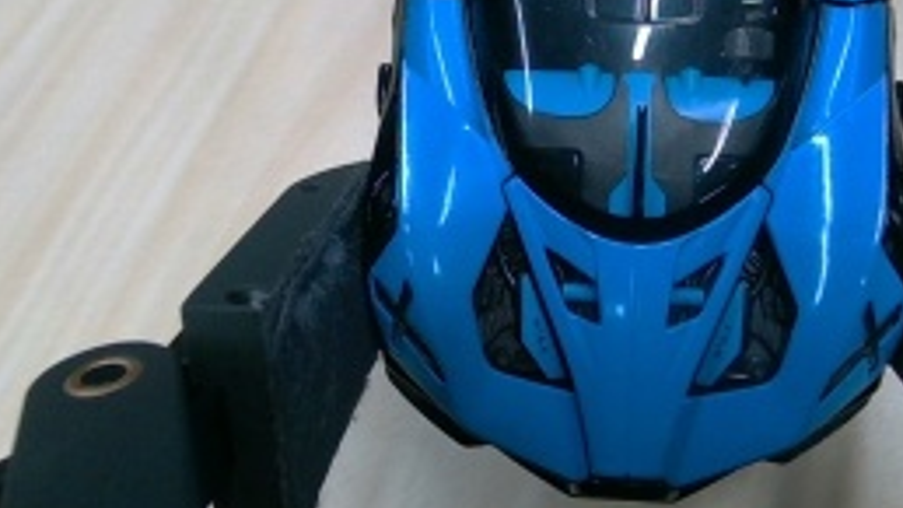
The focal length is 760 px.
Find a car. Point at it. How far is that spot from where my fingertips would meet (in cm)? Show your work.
Where the fingertips would meet: at (624, 212), depth ≈ 11.4 cm
Car: at (638, 243), depth ≈ 7.8 cm
Ahead = object depth − fingertip depth = 7.8 − 11.4 = -3.6 cm
Right of the fingertips ≈ -0.2 cm
Down from the fingertips ≈ 0.1 cm
Total distance = √(ahead² + right² + down²) = √((-3.6)² + (-0.2)² + 0.1²) = 3.6 cm
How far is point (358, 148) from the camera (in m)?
0.174
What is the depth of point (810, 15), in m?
0.085
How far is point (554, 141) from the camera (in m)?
0.084
